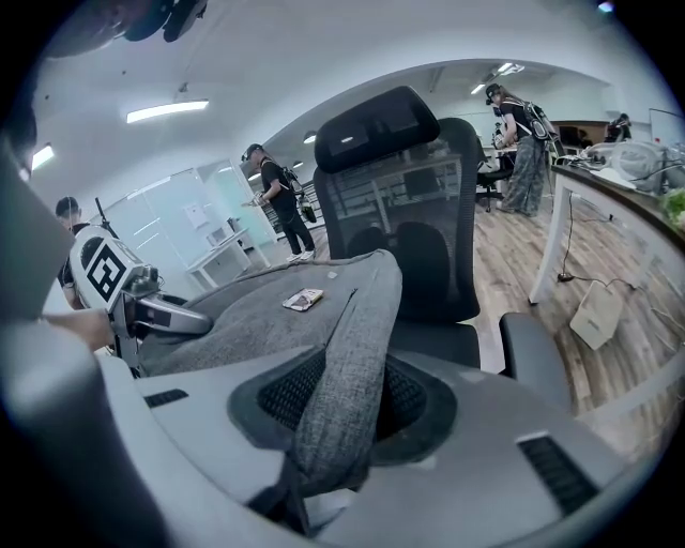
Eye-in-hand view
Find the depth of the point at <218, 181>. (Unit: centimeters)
287.2 cm

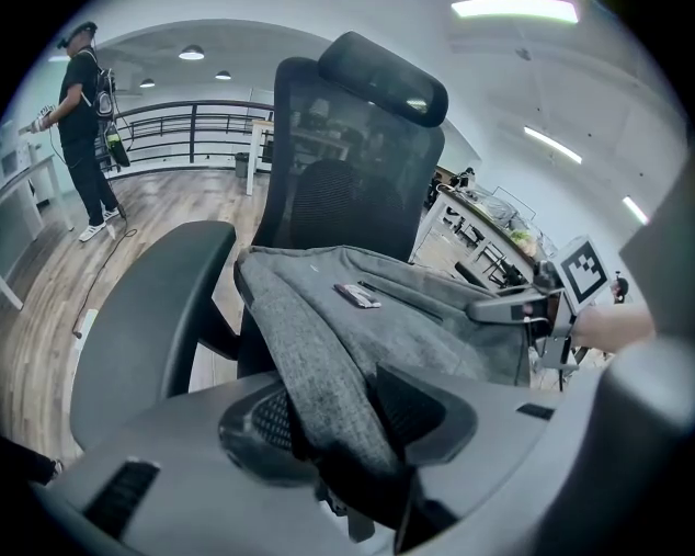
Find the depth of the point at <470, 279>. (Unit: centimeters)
36.2 cm

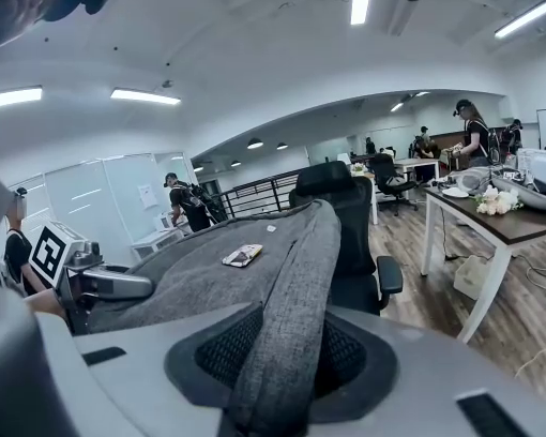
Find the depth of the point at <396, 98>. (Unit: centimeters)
360.4 cm

